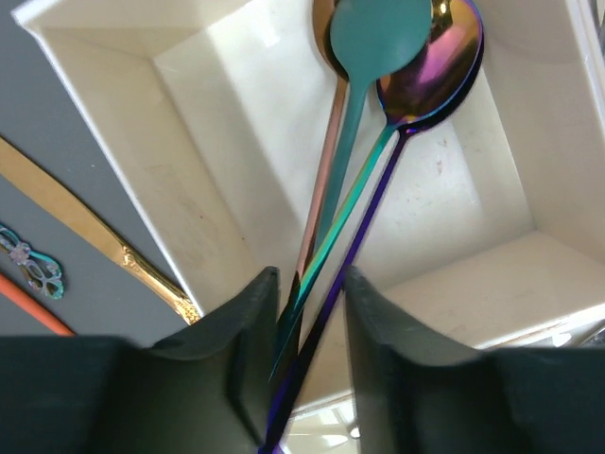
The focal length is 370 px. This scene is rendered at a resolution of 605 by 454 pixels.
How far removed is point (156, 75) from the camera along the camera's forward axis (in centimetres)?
17.8

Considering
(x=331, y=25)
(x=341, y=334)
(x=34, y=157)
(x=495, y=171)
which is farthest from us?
(x=34, y=157)

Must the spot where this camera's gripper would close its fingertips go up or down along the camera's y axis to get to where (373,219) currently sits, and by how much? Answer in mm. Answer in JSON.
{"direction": "up", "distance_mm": 23}

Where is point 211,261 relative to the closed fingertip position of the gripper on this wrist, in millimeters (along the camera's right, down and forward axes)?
(-42, -5, 9)

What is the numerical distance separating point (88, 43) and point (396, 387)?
15.3 centimetres

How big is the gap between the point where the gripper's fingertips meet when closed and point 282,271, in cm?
5.7

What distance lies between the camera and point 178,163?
165 millimetres

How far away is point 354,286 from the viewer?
0.12 m

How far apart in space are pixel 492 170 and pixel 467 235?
0.113 feet

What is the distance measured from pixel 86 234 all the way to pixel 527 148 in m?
0.23

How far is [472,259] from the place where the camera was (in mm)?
188

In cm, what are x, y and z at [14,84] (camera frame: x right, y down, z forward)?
(-15.2, -7.4, 19.0)

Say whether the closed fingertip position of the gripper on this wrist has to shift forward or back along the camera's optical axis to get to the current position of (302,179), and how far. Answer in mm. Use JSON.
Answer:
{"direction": "forward", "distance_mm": 39}

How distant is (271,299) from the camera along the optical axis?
110mm

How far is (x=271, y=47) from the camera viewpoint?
0.17 metres

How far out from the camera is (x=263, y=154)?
0.19m

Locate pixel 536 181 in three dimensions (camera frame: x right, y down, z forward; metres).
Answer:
(0.102, -0.021, 0.163)

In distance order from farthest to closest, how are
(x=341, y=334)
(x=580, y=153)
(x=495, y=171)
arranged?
1. (x=495, y=171)
2. (x=580, y=153)
3. (x=341, y=334)

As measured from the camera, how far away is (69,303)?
0.740 feet

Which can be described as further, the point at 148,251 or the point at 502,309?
the point at 148,251

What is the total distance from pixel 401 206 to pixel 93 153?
6.54 inches

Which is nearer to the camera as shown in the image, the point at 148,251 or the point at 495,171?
the point at 495,171

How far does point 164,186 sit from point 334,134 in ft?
0.26

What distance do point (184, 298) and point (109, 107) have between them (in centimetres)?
12.0

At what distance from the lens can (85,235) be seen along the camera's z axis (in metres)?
0.21

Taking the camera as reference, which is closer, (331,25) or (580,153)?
(580,153)

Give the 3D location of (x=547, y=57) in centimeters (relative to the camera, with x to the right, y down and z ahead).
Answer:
(7.9, -5.6, 11.9)
